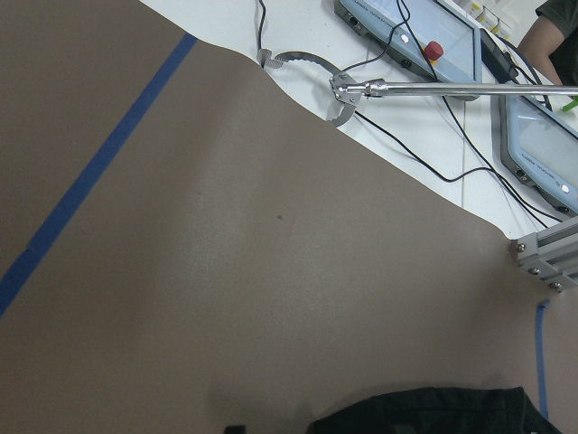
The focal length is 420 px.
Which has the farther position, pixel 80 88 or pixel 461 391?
pixel 461 391

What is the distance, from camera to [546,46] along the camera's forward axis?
3.836 ft

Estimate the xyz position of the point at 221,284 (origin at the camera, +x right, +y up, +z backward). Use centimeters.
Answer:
(-4.2, -4.1, -26.3)

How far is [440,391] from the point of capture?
305 millimetres

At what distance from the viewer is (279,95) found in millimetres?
360

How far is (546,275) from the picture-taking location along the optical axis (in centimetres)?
41.5

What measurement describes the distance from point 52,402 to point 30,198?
108 mm

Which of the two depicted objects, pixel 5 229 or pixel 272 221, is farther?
pixel 272 221

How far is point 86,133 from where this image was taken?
0.858ft

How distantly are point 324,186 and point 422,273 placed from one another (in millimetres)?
110

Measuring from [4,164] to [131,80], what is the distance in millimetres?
104

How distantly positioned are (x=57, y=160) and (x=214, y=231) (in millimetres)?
101

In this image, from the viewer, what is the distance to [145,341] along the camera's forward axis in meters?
0.228

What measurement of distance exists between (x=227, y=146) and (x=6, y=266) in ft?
0.520

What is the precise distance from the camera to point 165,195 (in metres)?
0.269

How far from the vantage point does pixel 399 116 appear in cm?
62.7

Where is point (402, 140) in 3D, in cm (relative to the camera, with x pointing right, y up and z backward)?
(16.2, 11.3, -60.4)

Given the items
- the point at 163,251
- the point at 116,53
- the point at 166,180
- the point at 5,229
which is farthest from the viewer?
the point at 116,53

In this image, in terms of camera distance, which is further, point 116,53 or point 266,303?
point 116,53

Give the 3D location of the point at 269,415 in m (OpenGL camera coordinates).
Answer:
(-0.011, -0.113, -0.243)

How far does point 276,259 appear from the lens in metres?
0.290

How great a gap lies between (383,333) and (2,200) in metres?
0.255

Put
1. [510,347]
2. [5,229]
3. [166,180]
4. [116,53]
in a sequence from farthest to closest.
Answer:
[510,347] → [116,53] → [166,180] → [5,229]
